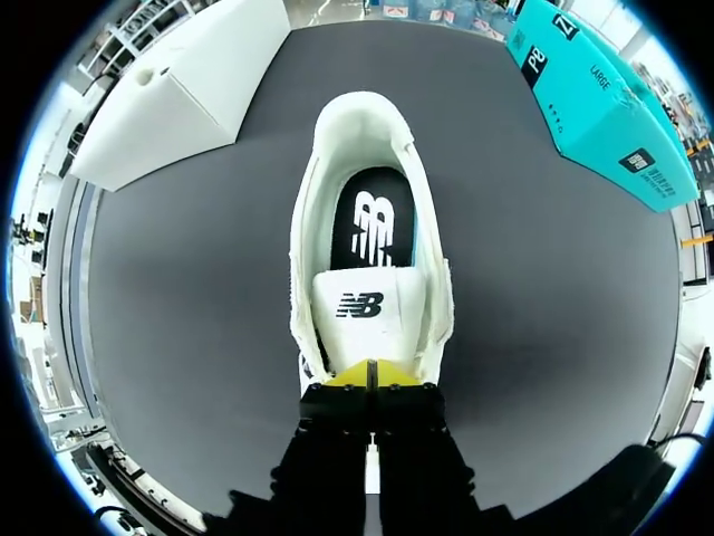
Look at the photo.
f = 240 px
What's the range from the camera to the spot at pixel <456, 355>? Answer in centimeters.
Roughly 19.2 cm.

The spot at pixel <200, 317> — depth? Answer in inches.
Estimated at 7.9 in.

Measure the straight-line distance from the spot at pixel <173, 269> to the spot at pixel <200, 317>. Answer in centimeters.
About 7.4 cm, straight-line.

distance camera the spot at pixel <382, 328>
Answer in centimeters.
10.9 cm from the camera.

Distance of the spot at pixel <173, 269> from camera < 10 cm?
no

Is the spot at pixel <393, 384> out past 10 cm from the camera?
no

